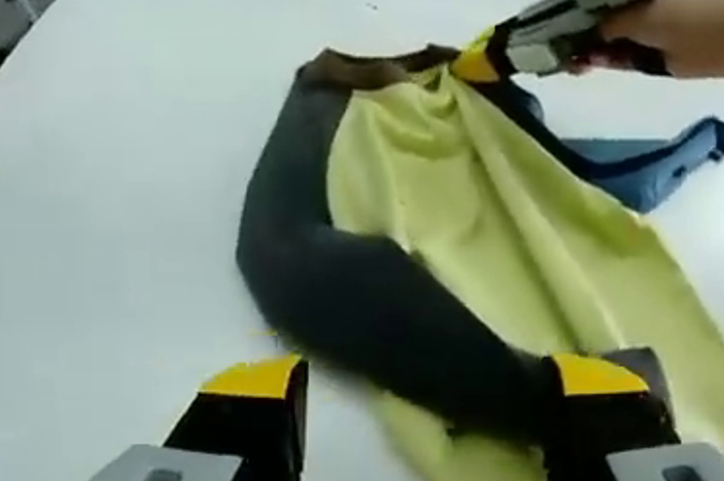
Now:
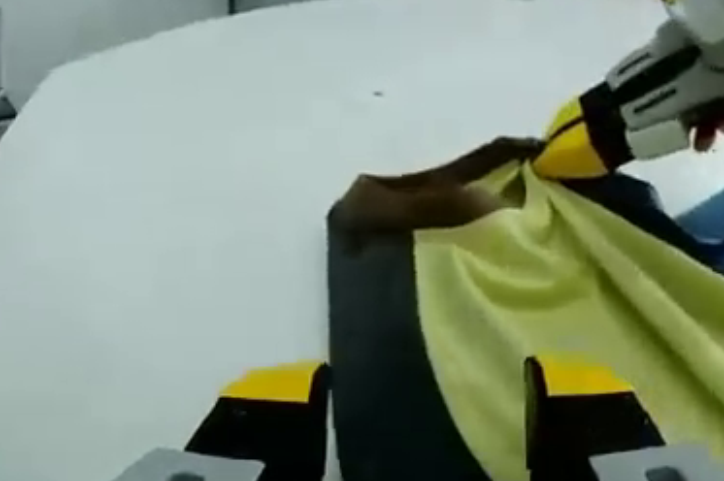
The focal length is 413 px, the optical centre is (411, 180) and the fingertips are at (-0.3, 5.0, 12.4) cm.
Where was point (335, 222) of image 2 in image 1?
[300, 77]
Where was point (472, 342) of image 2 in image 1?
[362, 163]
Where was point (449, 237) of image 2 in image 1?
[371, 96]
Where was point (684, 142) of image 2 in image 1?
[557, 65]
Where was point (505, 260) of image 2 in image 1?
[400, 116]
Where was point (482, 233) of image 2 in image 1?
[392, 97]
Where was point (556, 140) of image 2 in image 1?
[467, 50]
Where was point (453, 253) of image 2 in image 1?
[369, 105]
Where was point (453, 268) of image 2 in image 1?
[366, 114]
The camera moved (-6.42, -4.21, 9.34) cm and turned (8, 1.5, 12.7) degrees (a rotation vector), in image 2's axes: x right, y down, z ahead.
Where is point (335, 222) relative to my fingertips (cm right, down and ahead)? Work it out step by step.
In image 1: (300, 77)
Lens distortion: too large to triangulate
Depth by eye ≈ 22.5 cm
Right of the camera = (x - centre x) × depth / focal length = (335 - 411) × 22.5 / 413 = -4.1 cm
Down from the camera = (y - centre y) × depth / focal length = (222 - 180) × 22.5 / 413 = 2.3 cm
Offset = (right, down, depth) - fingertips = (-4.1, 2.3, 22.5) - (-0.3, 5.0, 12.4) = (-3.8, -2.7, 10.1) cm
Would closing now pinch that exact spot? no
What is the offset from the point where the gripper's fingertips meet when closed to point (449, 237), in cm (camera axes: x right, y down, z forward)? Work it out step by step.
In image 1: (371, 96)
Lens distortion: small
Corrected for the turn = (371, 96) rotated by (-8, -1.5, -12.7) degrees = (350, 166)
Disparity in x = 350 - 449 = -99 px
Pixels from centre = 350 - 411 = -61 px
Depth = (focal length × move right - pixels from centre × move ahead) / disparity = (413 × (-6.42) - (-61) × 9.34) / (-99) = (-2651.46 - (-569.74)) / (-99) = -2081.72 / (-99) = 21.0 cm
Right of the camera = (x - centre x) × depth / focal length = (449 - 411) × 21.0 / 413 = 1.9 cm
Down from the camera = (y - centre y) × depth / focal length = (237 - 180) × 21.0 / 413 = 2.9 cm
Offset = (right, down, depth) - fingertips = (1.9, 2.9, 21.0) - (-0.3, 5.0, 12.4) = (2.2, -2.1, 8.6) cm
Would closing now pinch that exact spot? no
